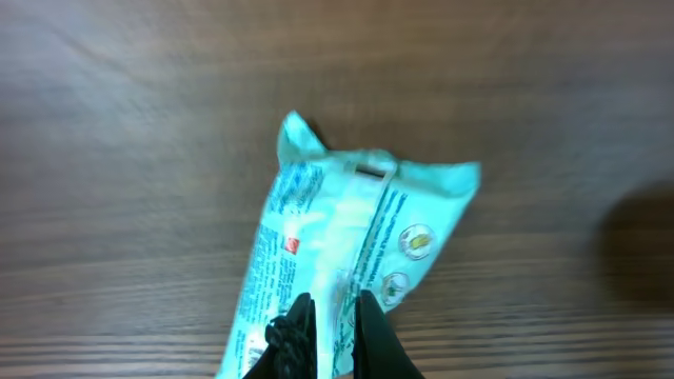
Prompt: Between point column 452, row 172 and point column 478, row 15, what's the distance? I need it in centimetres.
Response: Going straight from point column 452, row 172 to point column 478, row 15 covers 6.7 cm.

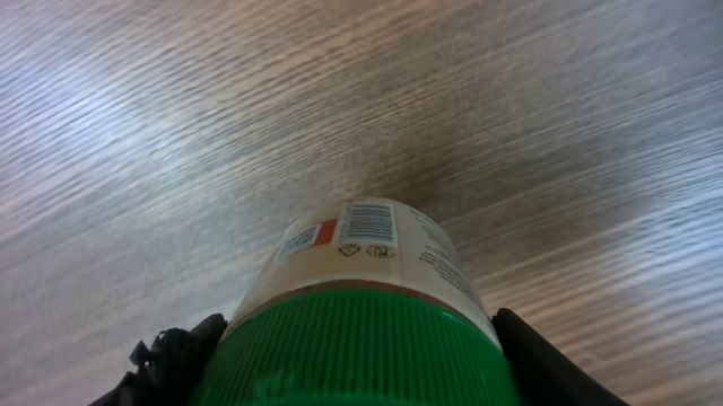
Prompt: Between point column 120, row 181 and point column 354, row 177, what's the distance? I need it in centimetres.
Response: Going straight from point column 120, row 181 to point column 354, row 177 covers 11.2 cm.

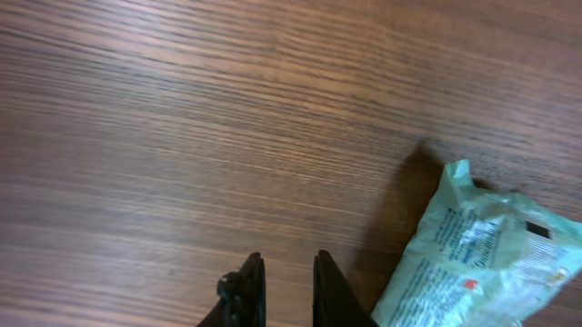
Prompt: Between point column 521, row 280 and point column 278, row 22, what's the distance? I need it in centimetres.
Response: Going straight from point column 521, row 280 to point column 278, row 22 covers 15.0 cm.

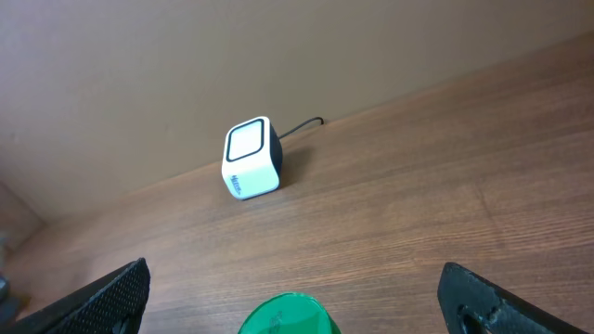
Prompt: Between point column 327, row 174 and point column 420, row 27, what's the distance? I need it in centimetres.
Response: Going straight from point column 327, row 174 to point column 420, row 27 covers 30.3 cm.

